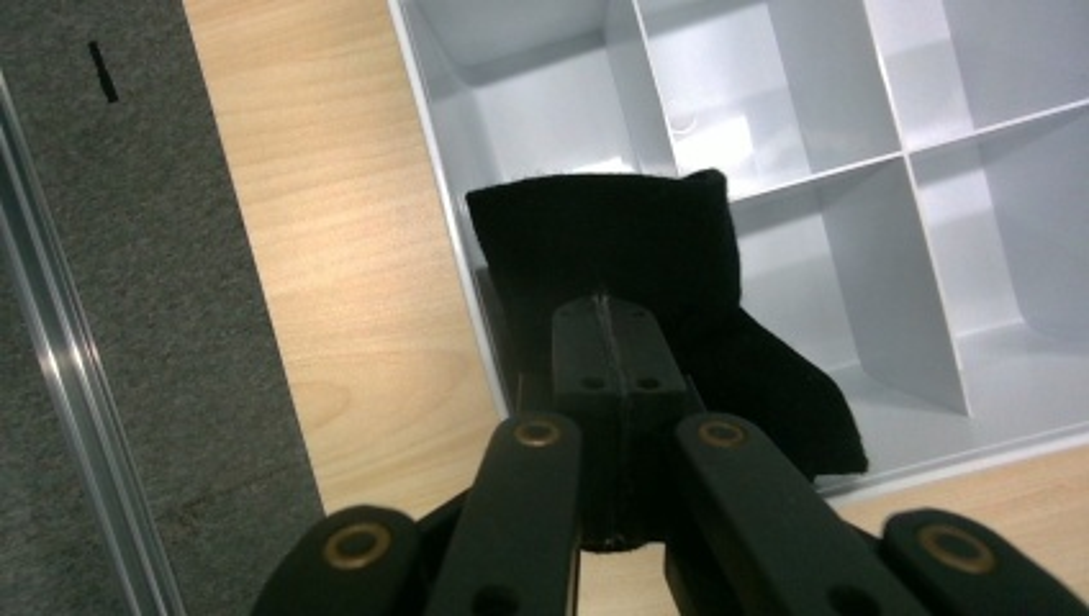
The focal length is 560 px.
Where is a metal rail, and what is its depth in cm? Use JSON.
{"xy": [78, 386], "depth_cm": 95.7}
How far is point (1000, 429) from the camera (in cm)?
14.4
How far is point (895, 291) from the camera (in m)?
0.17
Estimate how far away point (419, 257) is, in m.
0.22
